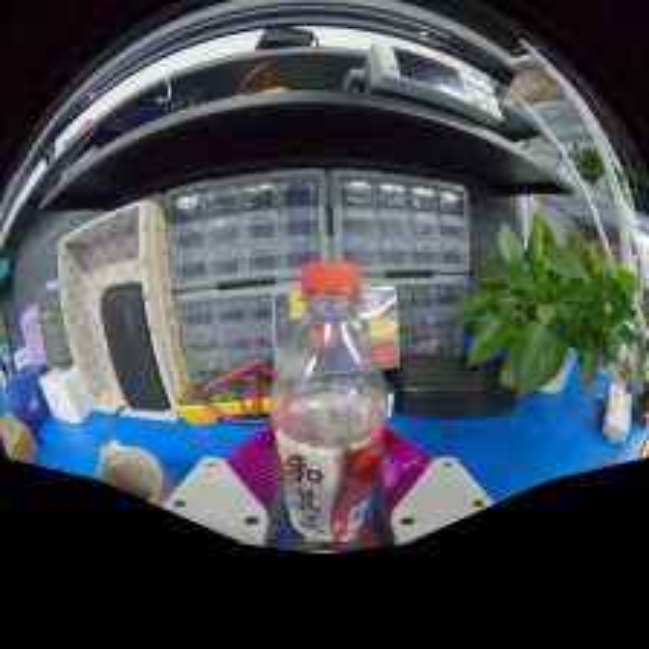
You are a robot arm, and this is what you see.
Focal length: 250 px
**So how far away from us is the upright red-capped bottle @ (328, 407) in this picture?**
9.3 cm, roughly.

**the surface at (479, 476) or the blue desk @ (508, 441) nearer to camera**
The surface at (479, 476) is closest.

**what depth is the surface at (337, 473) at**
About 9.6 cm from the camera.

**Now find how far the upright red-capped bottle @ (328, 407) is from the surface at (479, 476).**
Around 26.4 cm, point to point.

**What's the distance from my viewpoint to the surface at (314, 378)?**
9.8 cm.

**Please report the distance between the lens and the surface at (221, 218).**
35.7 cm from the camera.

